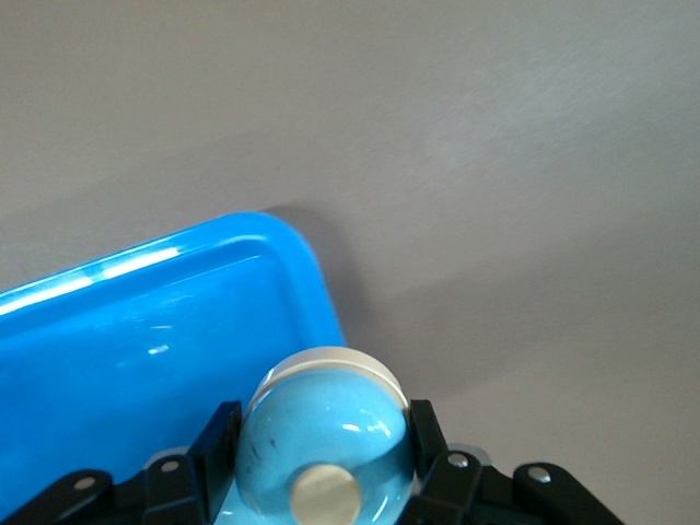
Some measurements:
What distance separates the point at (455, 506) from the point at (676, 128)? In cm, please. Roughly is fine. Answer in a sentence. Taking depth into account, the point at (455, 506) and the point at (676, 128) are 25 centimeters apart.
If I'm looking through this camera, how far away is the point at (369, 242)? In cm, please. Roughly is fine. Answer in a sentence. Measured from the camera, the point at (369, 242) is 24 centimeters away.
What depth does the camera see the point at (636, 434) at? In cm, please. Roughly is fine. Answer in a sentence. The camera is separated from the point at (636, 434) by 25 centimeters.
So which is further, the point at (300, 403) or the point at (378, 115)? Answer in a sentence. Ranking the point at (300, 403) and the point at (378, 115) by depth, the farther comes out as the point at (378, 115).
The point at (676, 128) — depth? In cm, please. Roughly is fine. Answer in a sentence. Along the camera's viewing axis, the point at (676, 128) is 23 centimeters out.
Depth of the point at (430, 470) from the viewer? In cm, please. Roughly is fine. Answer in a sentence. By my estimate, the point at (430, 470) is 11 centimeters from the camera.
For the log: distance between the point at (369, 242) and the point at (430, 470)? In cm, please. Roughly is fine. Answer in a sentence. The distance from the point at (369, 242) to the point at (430, 470) is 15 centimeters.
